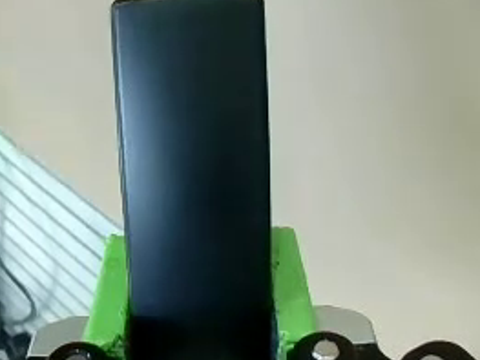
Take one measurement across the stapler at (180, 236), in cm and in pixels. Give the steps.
Real size ≈ 2.6 cm
Endpoints: (125, 238), (271, 233)
Size in pixels = √((271 - 125)² + (238 - 233)²) = 146 px
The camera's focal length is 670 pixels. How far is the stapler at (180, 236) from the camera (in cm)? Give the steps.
Depth = focal length × real size / size in pixels = 670 × 2.6 / 146 = 11.9 cm
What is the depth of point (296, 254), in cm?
13.3
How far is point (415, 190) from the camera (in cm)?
25.4
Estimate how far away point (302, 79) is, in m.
0.28
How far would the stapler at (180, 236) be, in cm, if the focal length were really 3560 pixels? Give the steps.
Depth = focal length × real size / size in pixels = 3560 × 2.6 / 146 = 63.4 cm
